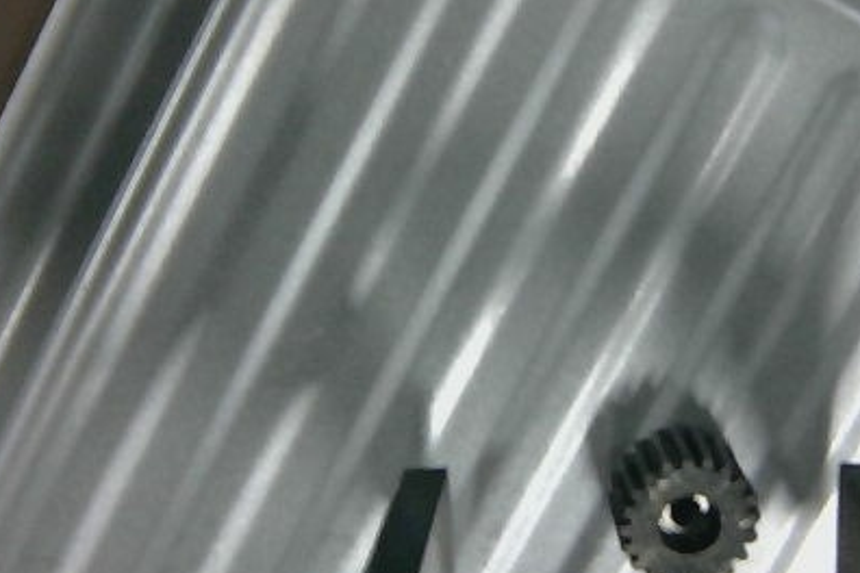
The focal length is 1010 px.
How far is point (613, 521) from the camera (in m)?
0.160
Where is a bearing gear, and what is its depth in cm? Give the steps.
Position in the image: (685, 511)
Opposite edges: (621, 544), (741, 474)
Size in pixels = √((741 − 621)² + (544 − 474)²) = 139 px
Physical size ≈ 2.1 cm
Distance = focal length × physical size ÷ size in pixels = 1010 × 2.1 ÷ 139 = 15.3 cm
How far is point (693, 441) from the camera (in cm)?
15.3
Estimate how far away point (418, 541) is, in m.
0.130
